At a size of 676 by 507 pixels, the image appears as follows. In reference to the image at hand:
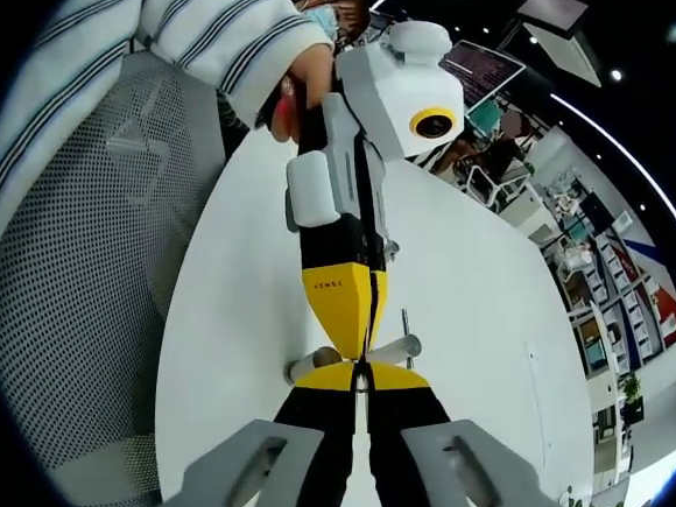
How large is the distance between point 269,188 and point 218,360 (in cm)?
21.1

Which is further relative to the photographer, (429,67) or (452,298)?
(452,298)

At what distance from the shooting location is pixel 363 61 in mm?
102

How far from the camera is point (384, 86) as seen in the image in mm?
99

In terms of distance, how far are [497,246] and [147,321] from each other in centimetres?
69.8

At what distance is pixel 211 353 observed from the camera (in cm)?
16.3

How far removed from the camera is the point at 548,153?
364.1 cm

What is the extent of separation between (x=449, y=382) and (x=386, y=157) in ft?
0.837

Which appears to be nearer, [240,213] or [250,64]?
[250,64]

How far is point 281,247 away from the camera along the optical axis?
252mm

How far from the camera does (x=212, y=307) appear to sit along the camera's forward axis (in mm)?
185

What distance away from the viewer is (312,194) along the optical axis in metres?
0.100

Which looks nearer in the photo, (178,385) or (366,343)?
(366,343)

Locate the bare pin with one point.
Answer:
(406, 322)

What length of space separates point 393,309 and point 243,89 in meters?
0.256

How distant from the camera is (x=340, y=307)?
105 millimetres

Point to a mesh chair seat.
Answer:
[89, 318]

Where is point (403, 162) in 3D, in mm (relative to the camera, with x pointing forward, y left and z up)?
(542, -154, 215)

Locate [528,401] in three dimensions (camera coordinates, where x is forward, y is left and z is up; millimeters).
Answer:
(282, -338, -268)
